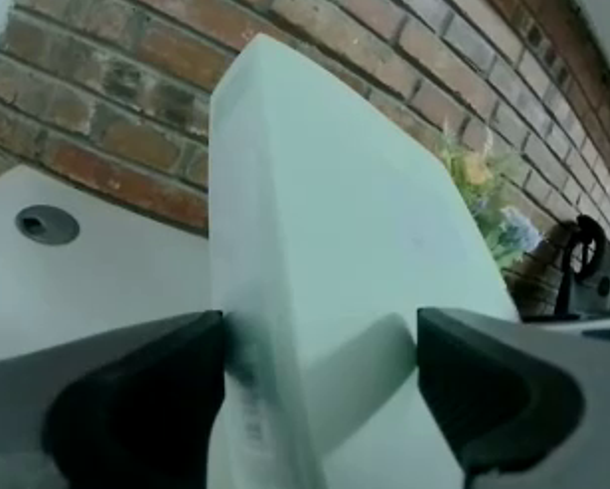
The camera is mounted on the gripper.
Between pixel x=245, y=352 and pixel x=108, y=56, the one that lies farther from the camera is pixel x=108, y=56.
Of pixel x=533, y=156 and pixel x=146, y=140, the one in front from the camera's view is pixel x=146, y=140.
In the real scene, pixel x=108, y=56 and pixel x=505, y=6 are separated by 24 inches, point to point.
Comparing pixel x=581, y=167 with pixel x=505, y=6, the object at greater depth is pixel x=581, y=167.
